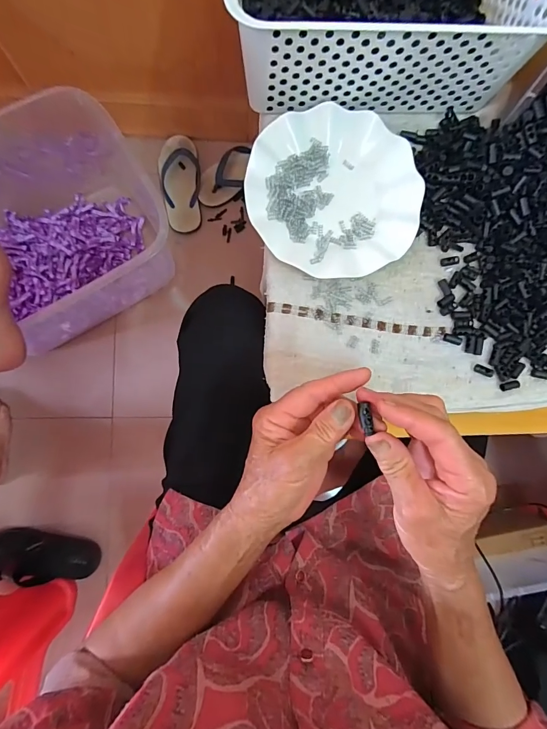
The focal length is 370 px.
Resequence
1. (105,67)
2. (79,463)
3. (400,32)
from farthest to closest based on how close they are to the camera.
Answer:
(79,463)
(105,67)
(400,32)

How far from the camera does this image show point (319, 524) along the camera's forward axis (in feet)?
1.427

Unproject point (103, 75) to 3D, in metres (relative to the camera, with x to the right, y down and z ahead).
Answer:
(-0.335, -0.569, 0.722)

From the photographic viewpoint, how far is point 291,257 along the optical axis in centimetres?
37.7

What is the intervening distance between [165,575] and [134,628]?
0.044 m

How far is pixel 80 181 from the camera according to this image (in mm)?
894

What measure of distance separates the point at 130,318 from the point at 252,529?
2.278ft

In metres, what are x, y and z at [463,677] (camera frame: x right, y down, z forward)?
(0.151, 0.249, 0.292)

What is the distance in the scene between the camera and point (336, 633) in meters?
0.309

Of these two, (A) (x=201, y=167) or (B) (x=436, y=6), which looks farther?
(A) (x=201, y=167)

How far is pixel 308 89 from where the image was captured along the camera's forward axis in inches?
14.68

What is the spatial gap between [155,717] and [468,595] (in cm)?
22.4

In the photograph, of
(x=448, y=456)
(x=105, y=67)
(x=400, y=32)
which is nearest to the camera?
(x=448, y=456)

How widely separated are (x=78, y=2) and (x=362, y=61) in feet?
1.792

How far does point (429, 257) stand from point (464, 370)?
0.131m

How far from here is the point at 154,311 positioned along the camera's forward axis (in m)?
0.868

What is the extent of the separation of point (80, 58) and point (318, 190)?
62.2 cm

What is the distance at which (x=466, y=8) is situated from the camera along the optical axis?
408 mm

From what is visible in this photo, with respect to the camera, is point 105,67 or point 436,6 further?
point 105,67

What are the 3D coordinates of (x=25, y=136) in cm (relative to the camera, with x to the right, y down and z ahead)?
(-58.1, -53.4, 85.9)

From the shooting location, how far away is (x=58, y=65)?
691 millimetres

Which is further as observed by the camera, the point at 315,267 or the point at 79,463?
the point at 79,463

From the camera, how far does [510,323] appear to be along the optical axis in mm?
397
